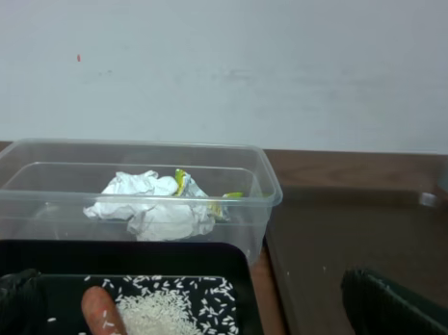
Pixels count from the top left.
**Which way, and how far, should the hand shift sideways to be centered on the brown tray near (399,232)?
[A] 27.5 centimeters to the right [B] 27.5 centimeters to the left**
A

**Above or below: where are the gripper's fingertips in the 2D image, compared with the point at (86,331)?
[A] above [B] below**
A

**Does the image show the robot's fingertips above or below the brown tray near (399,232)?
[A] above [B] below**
B

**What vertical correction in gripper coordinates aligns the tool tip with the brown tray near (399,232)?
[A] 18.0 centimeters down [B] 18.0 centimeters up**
A

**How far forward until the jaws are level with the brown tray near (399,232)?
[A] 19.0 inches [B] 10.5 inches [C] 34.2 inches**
B

